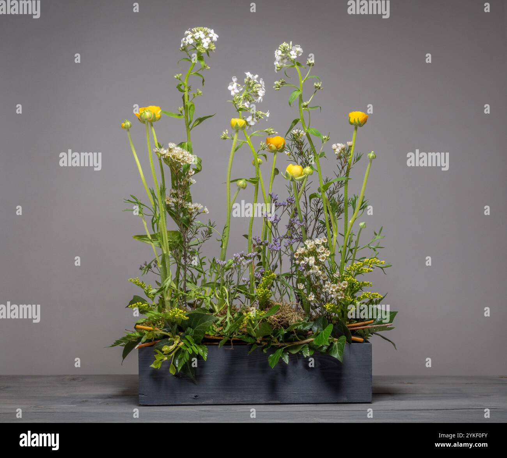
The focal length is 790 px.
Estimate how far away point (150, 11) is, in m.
1.706
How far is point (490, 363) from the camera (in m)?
1.700
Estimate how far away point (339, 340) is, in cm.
129.4
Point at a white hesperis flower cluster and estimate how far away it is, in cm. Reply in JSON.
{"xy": [249, 96], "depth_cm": 136.8}
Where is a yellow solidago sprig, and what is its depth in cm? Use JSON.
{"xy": [265, 288], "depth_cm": 131.6}
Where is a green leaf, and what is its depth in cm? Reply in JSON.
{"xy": [155, 238], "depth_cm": 138.0}
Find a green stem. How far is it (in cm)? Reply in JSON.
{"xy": [229, 203], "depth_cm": 139.8}
